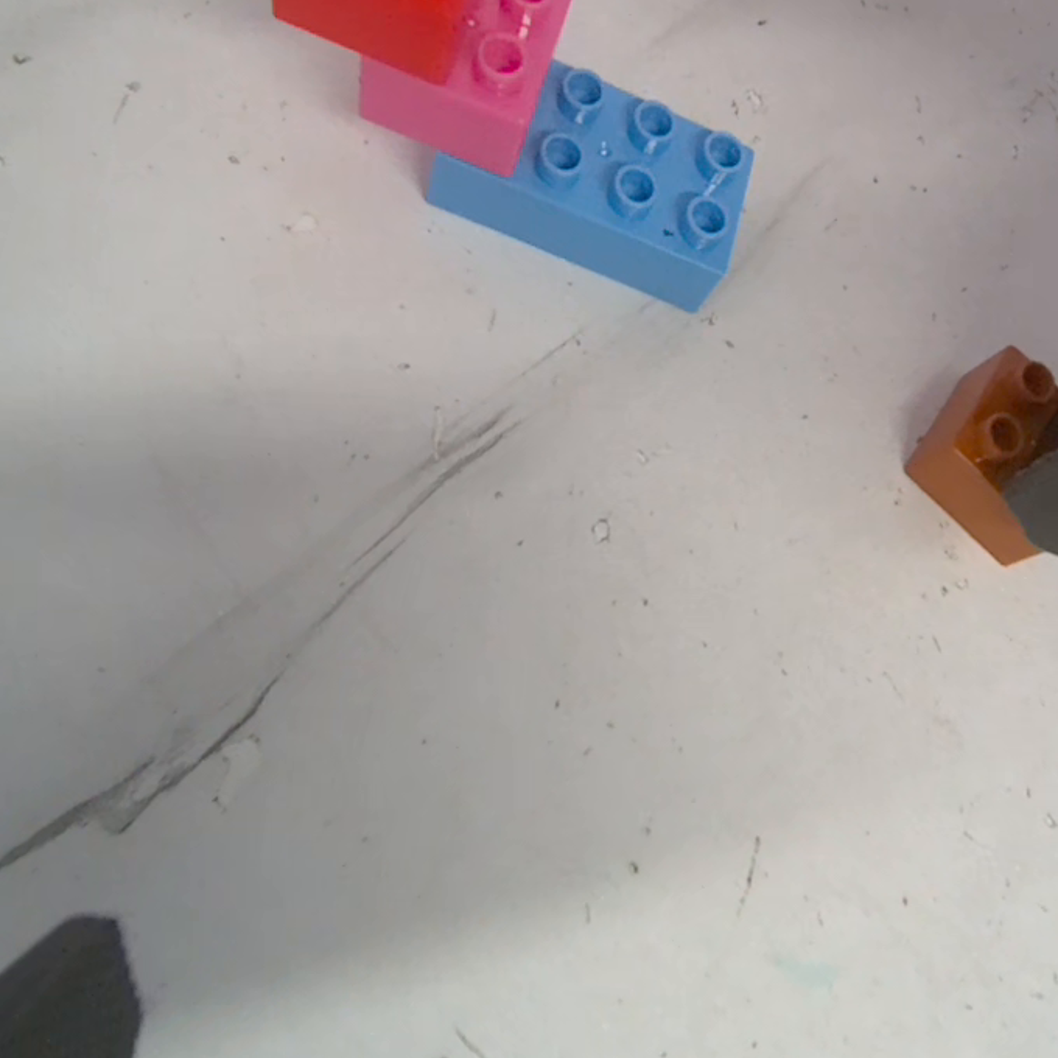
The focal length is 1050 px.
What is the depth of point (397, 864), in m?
0.180
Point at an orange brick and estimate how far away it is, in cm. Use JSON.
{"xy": [1012, 414], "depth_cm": 22.7}
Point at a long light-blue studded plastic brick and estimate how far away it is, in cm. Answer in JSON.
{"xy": [627, 187], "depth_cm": 21.6}
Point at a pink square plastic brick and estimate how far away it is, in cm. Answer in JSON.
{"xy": [472, 109], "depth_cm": 19.2}
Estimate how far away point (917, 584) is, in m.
0.230
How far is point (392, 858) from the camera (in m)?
0.180
